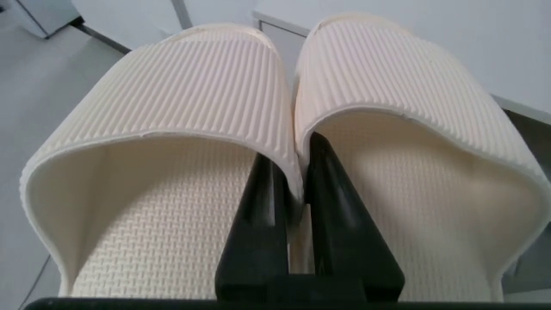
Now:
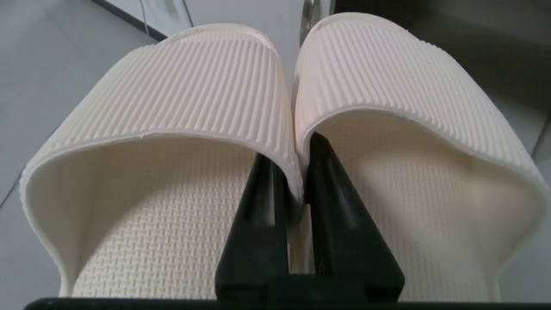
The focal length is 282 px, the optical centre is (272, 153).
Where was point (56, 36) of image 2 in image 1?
[78, 85]
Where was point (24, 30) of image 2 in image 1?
[48, 82]
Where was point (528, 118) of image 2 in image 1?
out of view
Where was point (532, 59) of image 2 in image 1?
out of view
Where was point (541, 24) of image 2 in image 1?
out of view
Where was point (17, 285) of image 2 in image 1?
out of view
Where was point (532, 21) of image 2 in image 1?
out of view
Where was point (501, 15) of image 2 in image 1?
out of view
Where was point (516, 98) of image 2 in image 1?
out of view
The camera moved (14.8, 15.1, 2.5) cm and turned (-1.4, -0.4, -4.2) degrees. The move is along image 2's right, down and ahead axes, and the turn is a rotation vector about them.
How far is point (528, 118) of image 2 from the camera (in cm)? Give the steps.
Match in image 1: out of view, so can't triangulate
Depth ≈ 38.7 cm
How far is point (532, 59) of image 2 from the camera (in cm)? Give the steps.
Match in image 1: out of view, so can't triangulate
Depth ≈ 44.1 cm
